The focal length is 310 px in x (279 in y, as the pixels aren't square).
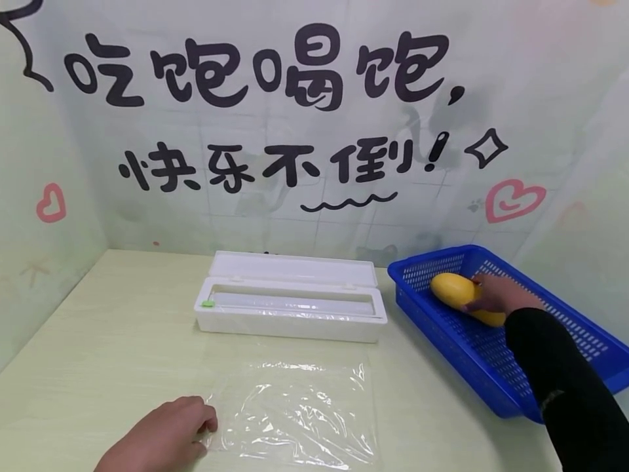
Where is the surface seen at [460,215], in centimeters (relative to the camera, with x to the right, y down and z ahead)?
(31.4, -5.0, 70.0)

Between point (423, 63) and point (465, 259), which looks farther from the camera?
point (465, 259)

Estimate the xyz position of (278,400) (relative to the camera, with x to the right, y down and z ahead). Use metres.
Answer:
(-0.057, 0.288, 0.496)

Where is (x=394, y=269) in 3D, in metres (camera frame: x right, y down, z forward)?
(0.162, 0.075, 0.646)

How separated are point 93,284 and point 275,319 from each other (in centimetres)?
43.0

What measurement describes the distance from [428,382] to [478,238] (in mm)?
372

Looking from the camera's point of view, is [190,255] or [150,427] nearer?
[150,427]

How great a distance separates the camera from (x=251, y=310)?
1.793 ft

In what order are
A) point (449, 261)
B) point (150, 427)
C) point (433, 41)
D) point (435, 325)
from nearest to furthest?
point (150, 427) → point (433, 41) → point (435, 325) → point (449, 261)

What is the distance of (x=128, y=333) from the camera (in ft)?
1.916

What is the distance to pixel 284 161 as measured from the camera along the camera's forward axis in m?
0.602

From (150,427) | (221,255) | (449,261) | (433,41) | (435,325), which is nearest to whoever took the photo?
(150,427)

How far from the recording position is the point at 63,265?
603mm

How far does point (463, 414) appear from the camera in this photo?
50.6cm

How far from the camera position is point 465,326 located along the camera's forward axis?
66.1 cm

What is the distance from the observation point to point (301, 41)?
0.478 meters

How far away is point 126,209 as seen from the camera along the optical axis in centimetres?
65.7

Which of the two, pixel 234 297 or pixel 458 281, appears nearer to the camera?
pixel 234 297

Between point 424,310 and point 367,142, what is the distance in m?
0.350

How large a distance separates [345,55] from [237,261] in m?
0.450

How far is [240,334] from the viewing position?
54.9 centimetres

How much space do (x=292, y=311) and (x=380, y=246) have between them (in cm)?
30.2

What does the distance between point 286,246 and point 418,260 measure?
0.295 meters
